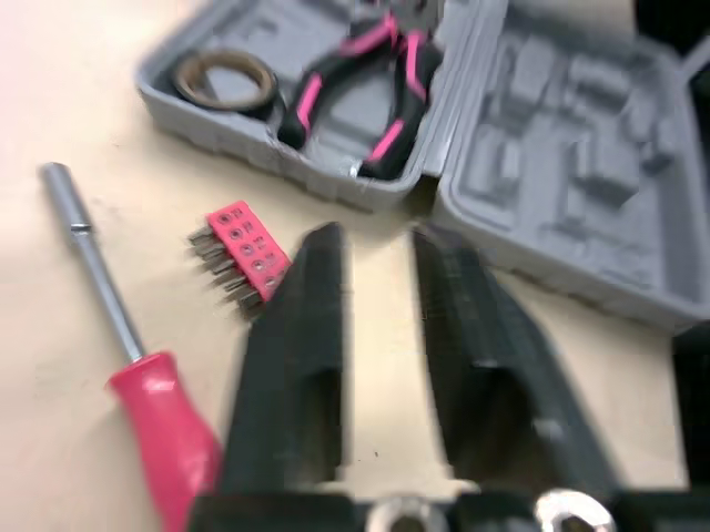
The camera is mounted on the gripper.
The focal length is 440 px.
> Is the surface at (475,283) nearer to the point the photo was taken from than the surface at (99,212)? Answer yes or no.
Yes
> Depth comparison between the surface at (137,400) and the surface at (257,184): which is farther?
The surface at (257,184)
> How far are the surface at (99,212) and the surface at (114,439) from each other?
3.7 in
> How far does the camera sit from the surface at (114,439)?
5.1 in
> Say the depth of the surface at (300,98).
7.7 in
